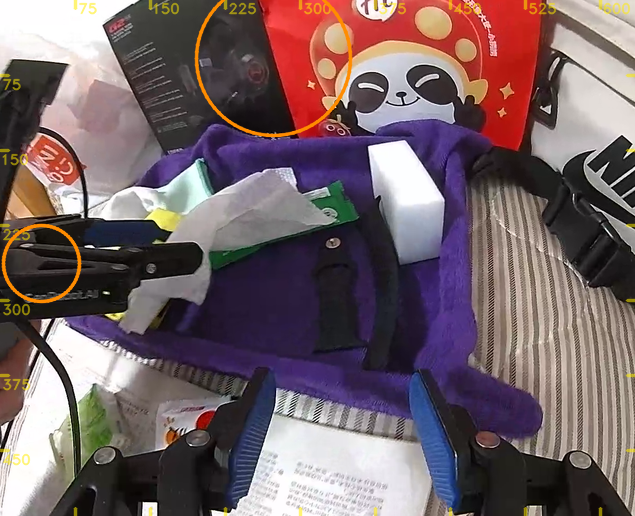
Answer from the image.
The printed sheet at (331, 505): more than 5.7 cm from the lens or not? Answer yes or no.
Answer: yes
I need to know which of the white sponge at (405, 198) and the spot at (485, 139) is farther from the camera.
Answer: the spot at (485, 139)
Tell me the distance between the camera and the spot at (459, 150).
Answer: 23.0 cm
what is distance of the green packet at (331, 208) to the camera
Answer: 26.0 cm
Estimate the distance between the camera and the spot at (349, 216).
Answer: 24.9 cm
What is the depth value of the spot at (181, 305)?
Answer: 24.1 cm
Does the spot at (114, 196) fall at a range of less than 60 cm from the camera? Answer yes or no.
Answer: yes
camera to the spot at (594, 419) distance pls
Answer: 12.2 cm
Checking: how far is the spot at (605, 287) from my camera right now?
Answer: 17.3 cm
